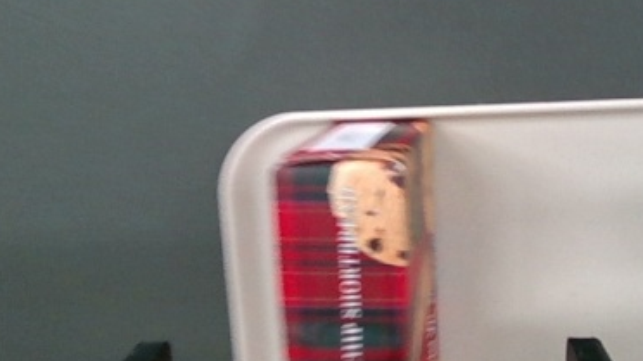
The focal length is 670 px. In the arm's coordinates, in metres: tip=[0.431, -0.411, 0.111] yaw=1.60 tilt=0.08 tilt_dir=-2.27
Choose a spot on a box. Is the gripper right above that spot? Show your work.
Box: pixel (358, 327)
Spot straight below the gripper: (374, 312)
Offset right in the picture ≈ -0.004 m
Offset up in the picture ≈ -0.005 m
Picture right, in the arm's axes = (cos(yaw), sin(yaw)) = (cos(1.60), sin(1.60)) = (-0.029, 1.000)
Picture up, in the arm's axes = (-sin(yaw), cos(yaw)) = (-1.000, -0.029)
Move = offset right · picture right + offset up · picture up = -0.004 · (-0.029, 1.000) + (-0.005) · (-1.000, -0.029) = (0.005, -0.004) m
Goal = tip + move = (0.431, -0.411) + (0.005, -0.004) = (0.436, -0.415) m
Distance to move = √(0.005² + (-0.004)²) = 0.006 m
Lined up (within 0.02 m)? 0.006 < 0.02, so yes
